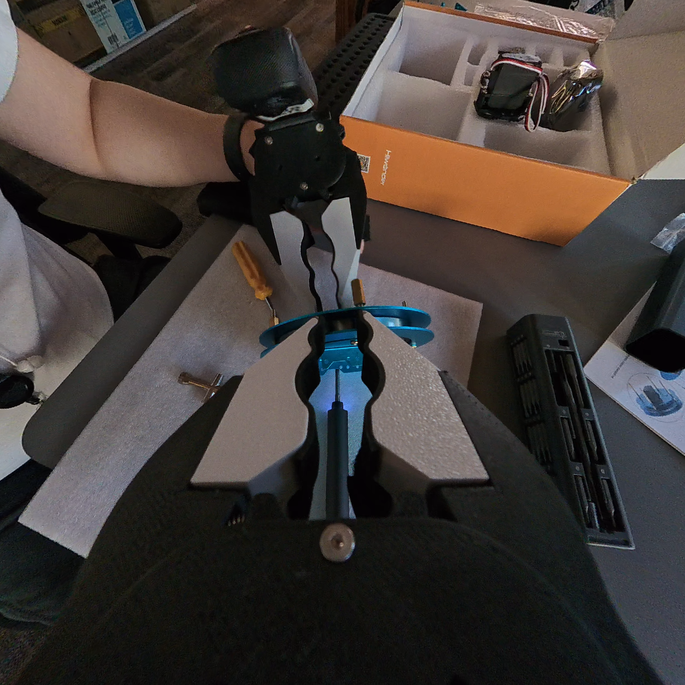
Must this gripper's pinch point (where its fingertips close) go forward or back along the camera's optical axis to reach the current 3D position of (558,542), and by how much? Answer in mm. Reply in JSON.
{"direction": "back", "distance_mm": 100}

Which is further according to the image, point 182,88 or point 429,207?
point 182,88

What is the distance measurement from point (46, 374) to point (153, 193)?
4.847ft

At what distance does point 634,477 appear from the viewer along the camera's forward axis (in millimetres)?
234

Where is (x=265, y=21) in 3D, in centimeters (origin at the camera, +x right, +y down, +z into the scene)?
(-62.0, -257.7, 230.6)

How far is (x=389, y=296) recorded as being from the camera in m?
0.30

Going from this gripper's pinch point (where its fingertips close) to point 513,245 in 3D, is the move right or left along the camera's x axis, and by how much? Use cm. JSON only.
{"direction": "right", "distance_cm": 20.6}

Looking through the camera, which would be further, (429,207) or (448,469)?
(429,207)

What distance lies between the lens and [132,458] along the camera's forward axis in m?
0.22

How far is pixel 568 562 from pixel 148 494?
82 millimetres

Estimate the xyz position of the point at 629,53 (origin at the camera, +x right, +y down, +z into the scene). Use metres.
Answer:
(0.377, -0.380, 0.377)

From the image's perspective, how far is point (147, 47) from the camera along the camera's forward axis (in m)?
2.02

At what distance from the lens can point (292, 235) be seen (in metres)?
0.23

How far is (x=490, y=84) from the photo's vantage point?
310 mm

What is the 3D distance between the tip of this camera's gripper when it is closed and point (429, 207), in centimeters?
26.9

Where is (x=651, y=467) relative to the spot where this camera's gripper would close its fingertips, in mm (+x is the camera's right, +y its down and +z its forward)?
(258, 117, 85)

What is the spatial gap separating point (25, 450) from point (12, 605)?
0.23 meters

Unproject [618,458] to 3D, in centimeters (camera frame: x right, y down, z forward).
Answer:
(23.1, 9.7, 24.1)

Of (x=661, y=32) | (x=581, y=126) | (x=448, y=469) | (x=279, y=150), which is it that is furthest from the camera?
(x=661, y=32)

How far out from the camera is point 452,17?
0.42 metres

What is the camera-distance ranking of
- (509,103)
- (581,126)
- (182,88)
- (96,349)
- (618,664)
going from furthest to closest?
(182,88), (581,126), (509,103), (96,349), (618,664)

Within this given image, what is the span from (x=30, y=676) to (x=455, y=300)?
32.0cm

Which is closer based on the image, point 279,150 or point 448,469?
point 448,469

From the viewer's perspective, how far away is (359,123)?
11.37 inches

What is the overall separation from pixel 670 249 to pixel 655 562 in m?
0.35

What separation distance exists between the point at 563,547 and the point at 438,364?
8.68 inches

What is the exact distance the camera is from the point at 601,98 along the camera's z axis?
14.26 inches
